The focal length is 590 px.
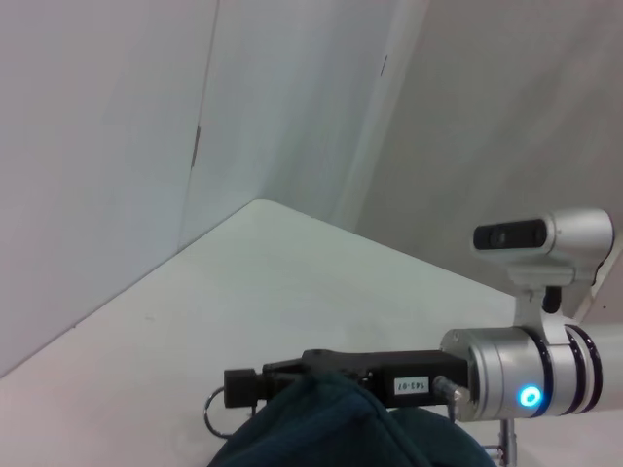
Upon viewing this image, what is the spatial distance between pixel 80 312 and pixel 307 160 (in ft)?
1.753

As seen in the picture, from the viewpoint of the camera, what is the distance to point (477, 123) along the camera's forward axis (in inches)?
58.83

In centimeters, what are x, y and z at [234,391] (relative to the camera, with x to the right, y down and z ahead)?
(-4.7, 10.1, 38.8)

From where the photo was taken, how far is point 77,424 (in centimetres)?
42.8

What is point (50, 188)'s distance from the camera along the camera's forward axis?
408 mm

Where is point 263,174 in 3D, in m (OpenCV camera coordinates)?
(-0.057, -0.084, 0.802)

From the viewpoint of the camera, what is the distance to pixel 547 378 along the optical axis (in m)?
0.388

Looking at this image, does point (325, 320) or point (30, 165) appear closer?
point (30, 165)

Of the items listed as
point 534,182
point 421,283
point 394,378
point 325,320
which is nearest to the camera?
point 394,378

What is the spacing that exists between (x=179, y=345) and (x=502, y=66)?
1.187 meters

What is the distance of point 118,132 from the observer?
0.454 metres

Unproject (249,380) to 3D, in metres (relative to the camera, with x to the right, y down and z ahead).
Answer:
(-0.036, 0.095, 0.388)

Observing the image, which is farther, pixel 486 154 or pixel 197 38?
pixel 486 154

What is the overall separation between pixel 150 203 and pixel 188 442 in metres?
0.218

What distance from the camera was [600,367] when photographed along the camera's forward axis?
0.393 m

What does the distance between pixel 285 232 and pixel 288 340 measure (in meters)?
0.215

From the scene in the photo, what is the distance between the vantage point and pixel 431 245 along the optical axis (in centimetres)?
166.2

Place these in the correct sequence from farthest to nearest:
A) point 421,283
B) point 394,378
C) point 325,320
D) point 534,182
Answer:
point 534,182 → point 421,283 → point 325,320 → point 394,378

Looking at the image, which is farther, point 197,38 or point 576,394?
point 197,38

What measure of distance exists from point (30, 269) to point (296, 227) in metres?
0.400

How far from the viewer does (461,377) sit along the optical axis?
38.6cm

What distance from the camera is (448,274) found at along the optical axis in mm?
779

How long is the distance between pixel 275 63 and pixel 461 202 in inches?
40.06
